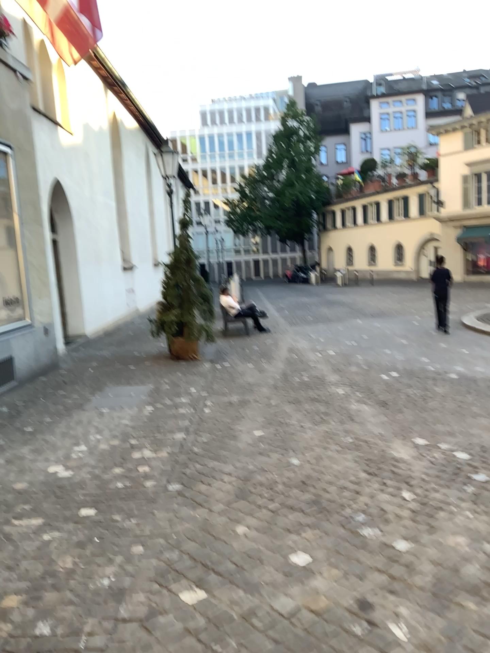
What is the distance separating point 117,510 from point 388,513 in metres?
1.75

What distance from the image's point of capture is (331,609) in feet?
7.75

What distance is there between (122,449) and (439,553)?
3.06m

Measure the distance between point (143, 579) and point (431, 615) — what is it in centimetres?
136

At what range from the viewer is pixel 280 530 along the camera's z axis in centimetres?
318

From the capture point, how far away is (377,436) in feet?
15.7

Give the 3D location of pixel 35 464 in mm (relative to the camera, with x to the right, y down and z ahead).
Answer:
(-1804, 1256, 4707)

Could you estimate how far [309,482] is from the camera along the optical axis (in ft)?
12.8

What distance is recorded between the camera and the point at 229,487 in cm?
393

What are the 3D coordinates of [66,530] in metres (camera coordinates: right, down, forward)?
(-1.09, 1.30, 3.35)

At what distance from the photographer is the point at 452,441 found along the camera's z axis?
4.50 m

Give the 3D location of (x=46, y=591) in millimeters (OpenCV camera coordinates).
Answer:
(-964, 1328, 2646)

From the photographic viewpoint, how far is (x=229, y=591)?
2562mm

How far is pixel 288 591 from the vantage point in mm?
2527

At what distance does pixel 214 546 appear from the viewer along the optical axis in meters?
3.04
